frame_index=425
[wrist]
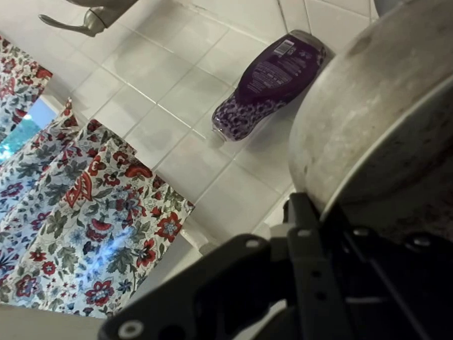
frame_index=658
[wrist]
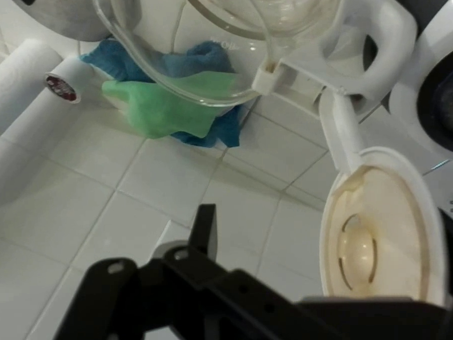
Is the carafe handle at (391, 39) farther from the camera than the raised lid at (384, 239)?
yes
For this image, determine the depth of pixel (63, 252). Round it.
0.45 m
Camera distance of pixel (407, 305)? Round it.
0.09 m
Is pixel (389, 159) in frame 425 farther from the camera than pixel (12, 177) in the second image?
no
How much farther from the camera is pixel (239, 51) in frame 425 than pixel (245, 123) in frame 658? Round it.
0.24 m
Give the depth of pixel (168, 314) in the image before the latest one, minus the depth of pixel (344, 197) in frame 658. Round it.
-0.11 m
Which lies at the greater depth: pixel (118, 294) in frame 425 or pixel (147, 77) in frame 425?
pixel (147, 77) in frame 425
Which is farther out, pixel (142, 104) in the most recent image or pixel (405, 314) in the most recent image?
pixel (142, 104) in the most recent image
